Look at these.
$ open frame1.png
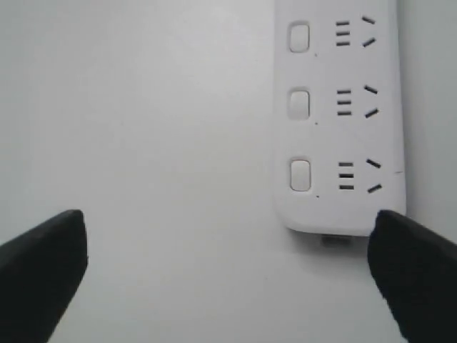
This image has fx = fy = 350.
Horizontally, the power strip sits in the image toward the right.
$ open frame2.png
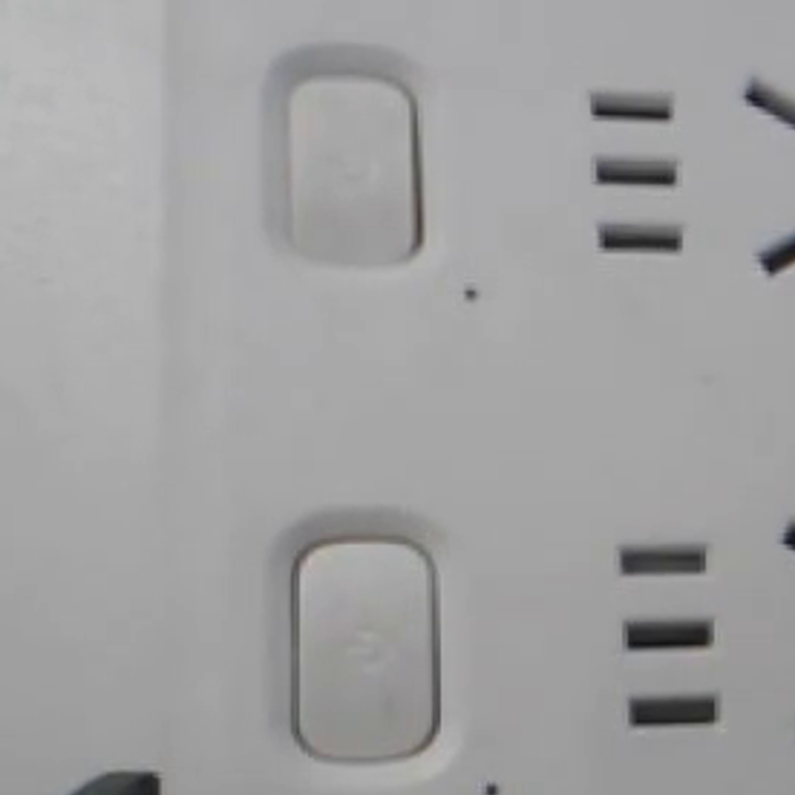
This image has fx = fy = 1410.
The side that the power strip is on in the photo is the right.
